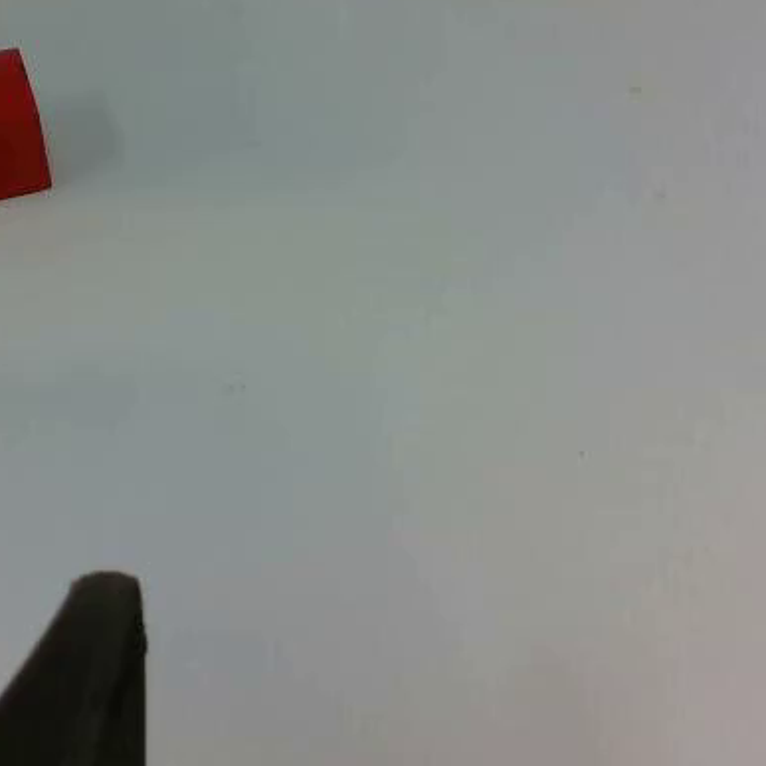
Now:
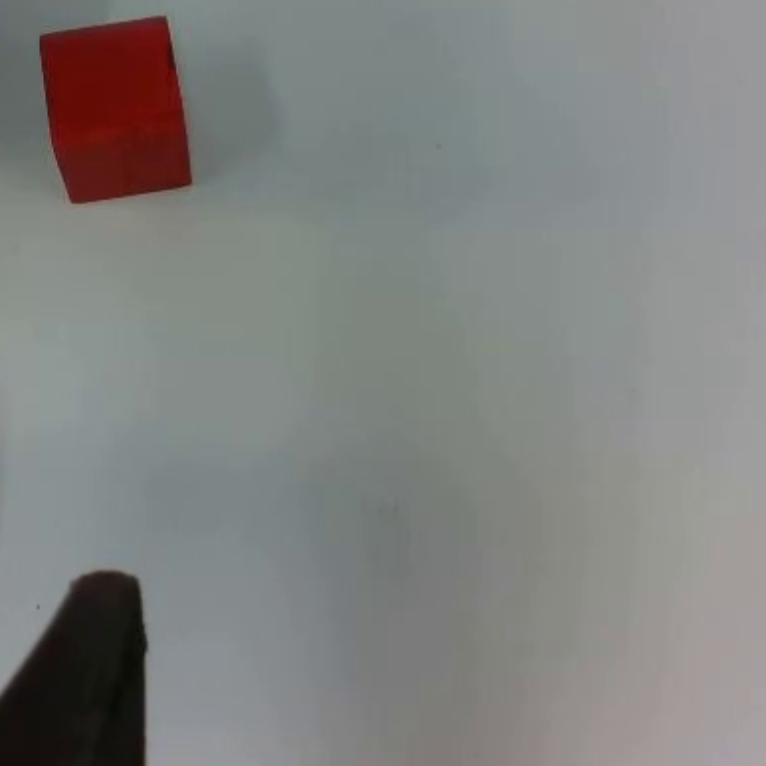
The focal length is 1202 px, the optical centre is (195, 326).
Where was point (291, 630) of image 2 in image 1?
[160, 482]
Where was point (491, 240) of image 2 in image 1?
[302, 200]
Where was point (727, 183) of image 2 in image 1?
[482, 146]
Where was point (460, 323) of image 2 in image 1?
[283, 255]
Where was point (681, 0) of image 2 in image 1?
[428, 43]
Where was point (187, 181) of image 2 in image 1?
[47, 183]
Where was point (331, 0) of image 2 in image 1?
[157, 67]
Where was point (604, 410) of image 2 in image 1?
[408, 299]
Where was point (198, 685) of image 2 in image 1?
[80, 533]
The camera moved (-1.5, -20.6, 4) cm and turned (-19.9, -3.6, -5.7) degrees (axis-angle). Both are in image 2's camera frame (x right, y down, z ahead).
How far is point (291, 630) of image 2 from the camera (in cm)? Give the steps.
Same point in image 1: (160, 482)
Lens distortion: small
Corrected for the turn = (160, 482) rotated by (19.9, 3.6, 5.7) degrees = (242, 59)
Disparity in y = 59 - 630 = -571 px
Pixels from centre = 59 - 326 = -267 px
Depth = (focal length * move down - pixels from centre * move ahead) / disparity = (1202 * (-20.6) - (-267) * 4) / (-571) = (-24761.2 - (-1068)) / (-571) = -23693.2 / (-571) = 41.5 cm
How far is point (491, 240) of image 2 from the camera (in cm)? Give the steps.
Same point in image 1: (302, 200)
Lens distortion: small
Corrected for the turn = (302, 200) rotated by (19.9, 3.6, 5.7) degrees = (430, -242)
Disparity in y = -242 - 240 = -482 px
Pixels from centre = -242 - 326 = -568 px
Depth = (focal length * move down - pixels from centre * move ahead) / disparity = (1202 * (-20.6) - (-568) * 4) / (-482) = (-24761.2 - (-2272)) / (-482) = -22489.2 / (-482) = 46.7 cm
